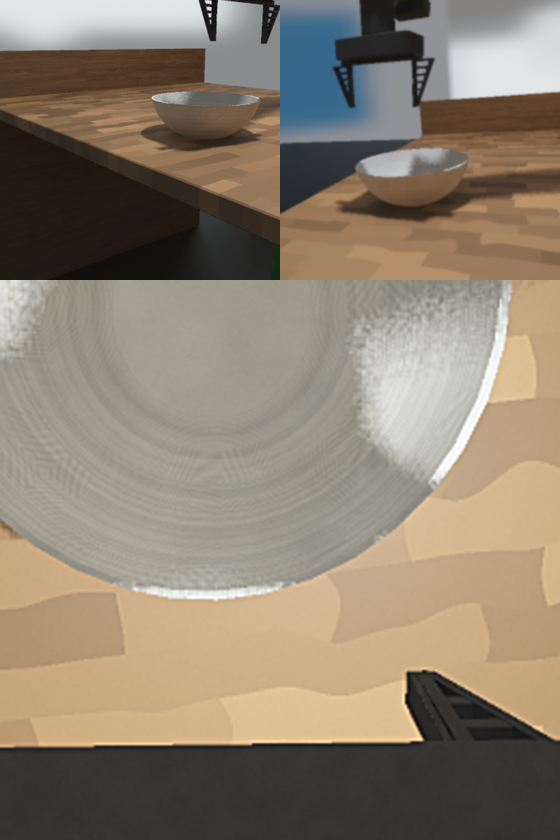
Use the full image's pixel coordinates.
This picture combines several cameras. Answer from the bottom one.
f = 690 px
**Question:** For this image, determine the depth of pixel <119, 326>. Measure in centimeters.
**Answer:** 27.4 centimeters

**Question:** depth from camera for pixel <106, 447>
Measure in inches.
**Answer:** 10.8 inches

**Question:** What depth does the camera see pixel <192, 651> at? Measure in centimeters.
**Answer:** 32.1 centimeters

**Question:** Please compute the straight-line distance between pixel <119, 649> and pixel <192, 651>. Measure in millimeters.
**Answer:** 34 millimeters

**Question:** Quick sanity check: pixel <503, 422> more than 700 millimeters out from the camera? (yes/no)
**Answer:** no

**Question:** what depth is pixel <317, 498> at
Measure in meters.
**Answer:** 0.266 meters

